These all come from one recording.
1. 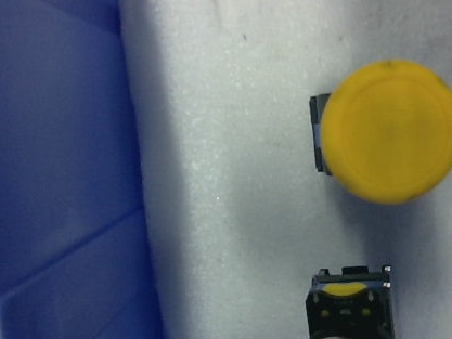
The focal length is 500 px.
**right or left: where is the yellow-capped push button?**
right

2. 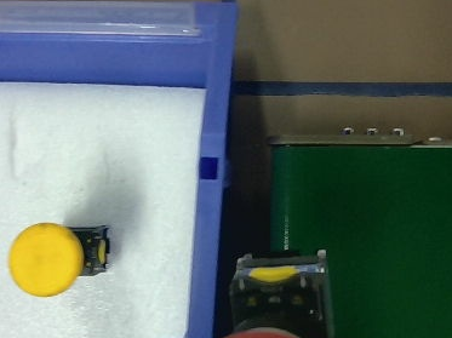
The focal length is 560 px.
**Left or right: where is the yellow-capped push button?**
left

